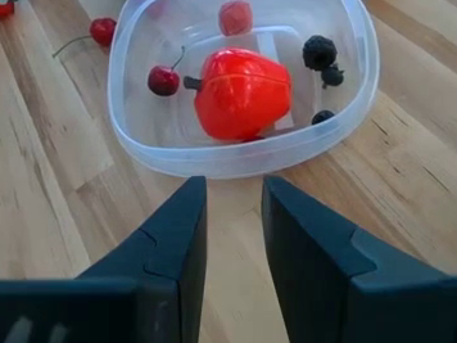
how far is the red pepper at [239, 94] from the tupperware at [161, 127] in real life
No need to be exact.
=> 8 centimeters
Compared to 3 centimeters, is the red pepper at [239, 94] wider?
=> yes
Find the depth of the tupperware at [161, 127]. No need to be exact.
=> 31 centimeters
